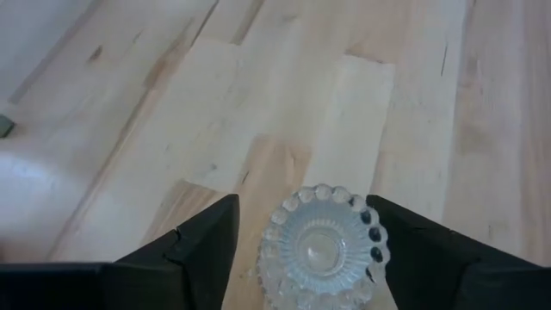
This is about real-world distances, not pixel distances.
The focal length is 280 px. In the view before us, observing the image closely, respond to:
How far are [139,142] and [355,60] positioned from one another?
0.19 meters

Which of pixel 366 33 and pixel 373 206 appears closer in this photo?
pixel 373 206

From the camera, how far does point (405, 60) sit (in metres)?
0.25

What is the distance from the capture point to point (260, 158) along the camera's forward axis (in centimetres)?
21.0

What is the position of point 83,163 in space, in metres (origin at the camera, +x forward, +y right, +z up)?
(0.208, -0.146, -0.004)

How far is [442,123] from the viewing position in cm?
22.2

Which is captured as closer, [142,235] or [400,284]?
[400,284]

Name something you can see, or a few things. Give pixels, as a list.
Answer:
- clear glass holder [320,252]

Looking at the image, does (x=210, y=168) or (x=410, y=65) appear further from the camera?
(x=410, y=65)

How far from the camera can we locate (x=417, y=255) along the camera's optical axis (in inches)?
2.89

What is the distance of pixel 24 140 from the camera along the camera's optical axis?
214 millimetres

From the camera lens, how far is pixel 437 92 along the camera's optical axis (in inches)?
9.19

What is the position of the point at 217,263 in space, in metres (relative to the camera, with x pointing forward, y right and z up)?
(0.081, -0.018, -0.031)

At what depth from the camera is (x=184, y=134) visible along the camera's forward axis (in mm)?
217

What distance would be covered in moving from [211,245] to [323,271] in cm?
4.1

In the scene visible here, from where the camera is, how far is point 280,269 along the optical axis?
95mm

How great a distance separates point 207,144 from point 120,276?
0.18m

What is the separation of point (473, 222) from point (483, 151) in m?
0.06
